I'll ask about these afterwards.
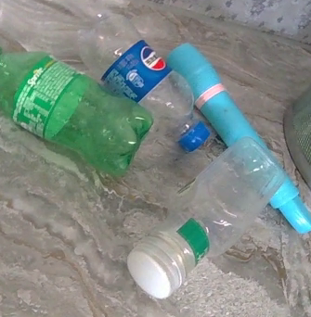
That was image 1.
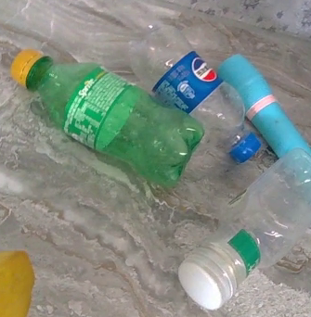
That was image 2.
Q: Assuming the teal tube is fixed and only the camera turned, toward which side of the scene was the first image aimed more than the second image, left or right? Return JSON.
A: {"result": "right"}
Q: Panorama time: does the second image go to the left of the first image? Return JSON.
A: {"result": "yes"}
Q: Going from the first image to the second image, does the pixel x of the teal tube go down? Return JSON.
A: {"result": "no"}
